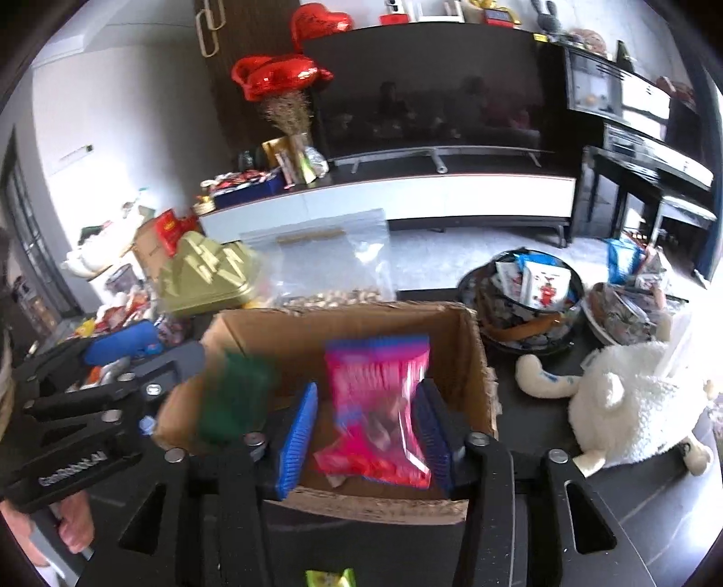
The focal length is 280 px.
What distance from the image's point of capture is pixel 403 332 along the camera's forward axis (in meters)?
0.22

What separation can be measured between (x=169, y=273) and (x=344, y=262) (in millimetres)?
300

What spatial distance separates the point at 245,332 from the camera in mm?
256

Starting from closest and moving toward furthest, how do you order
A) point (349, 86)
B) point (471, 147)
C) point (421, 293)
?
1. point (421, 293)
2. point (349, 86)
3. point (471, 147)

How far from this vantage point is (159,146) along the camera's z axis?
175.3 centimetres

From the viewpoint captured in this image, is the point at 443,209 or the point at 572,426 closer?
the point at 572,426

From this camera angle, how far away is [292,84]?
856mm

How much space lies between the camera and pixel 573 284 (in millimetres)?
302

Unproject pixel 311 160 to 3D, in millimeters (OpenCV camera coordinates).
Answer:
(-274, -762, 1240)

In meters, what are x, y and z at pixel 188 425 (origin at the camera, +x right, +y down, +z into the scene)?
(-0.152, 0.098, 0.188)

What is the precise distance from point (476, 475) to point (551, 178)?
1.36m

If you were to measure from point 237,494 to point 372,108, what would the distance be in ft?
4.91

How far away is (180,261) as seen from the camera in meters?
0.36

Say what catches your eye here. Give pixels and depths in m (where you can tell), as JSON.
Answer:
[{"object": "blurred pink snack packet", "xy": [377, 407]}, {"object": "cardboard box", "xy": [475, 361], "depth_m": 0.179}]

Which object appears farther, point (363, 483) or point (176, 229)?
point (176, 229)

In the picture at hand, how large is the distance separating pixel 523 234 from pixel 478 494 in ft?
5.11

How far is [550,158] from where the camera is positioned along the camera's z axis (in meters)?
1.09

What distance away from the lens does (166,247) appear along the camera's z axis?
1886 millimetres
